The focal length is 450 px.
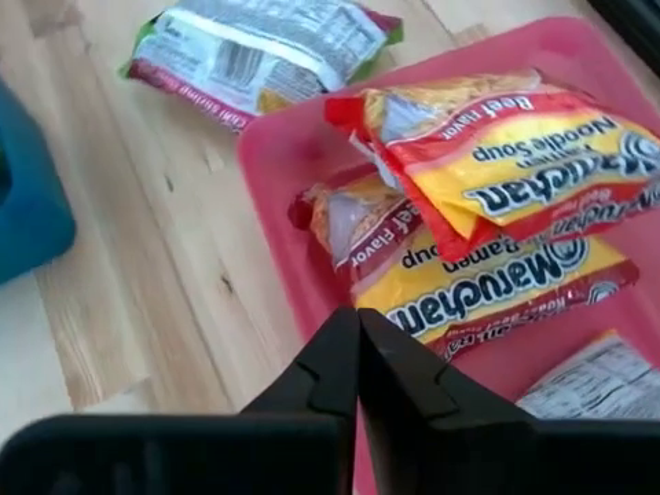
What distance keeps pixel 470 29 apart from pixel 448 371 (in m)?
0.302

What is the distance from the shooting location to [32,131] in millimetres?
270

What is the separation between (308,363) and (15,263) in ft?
0.795

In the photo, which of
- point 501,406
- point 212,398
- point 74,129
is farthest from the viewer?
point 74,129

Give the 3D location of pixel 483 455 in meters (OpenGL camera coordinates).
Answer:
(0.015, -0.020, -0.044)

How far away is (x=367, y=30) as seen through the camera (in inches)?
10.73

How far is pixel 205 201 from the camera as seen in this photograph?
10.75 inches

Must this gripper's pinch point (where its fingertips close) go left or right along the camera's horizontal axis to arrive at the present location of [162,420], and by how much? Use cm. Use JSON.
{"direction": "left", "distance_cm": 2.1}

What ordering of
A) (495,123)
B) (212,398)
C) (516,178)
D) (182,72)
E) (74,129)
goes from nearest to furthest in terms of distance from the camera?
(516,178), (495,123), (212,398), (182,72), (74,129)

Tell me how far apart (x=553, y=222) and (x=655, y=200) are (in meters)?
0.057

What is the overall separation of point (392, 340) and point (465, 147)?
0.126 metres

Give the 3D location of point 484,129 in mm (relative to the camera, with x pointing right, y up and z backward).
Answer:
(66, 50, -194)

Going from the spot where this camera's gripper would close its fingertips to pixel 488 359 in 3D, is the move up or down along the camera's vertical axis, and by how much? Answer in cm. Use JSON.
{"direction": "down", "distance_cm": 4.0}

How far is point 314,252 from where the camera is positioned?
0.235m

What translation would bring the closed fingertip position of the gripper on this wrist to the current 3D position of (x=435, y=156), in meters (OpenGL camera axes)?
(0.035, 0.056, -0.072)

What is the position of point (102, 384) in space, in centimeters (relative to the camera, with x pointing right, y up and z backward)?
(-12.4, -7.5, -24.0)

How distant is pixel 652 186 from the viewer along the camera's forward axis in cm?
19.1

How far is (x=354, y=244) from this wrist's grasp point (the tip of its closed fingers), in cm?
10.2

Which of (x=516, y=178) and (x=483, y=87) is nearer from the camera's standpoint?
(x=516, y=178)

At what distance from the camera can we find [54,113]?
0.972ft

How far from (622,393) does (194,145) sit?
0.855 ft

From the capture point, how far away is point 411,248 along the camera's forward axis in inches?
8.05

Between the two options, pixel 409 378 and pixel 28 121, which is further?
pixel 28 121

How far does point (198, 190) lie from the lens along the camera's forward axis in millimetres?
275

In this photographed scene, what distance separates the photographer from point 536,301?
0.200m

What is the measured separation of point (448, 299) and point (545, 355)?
8.3 cm

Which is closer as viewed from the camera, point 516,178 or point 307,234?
point 516,178
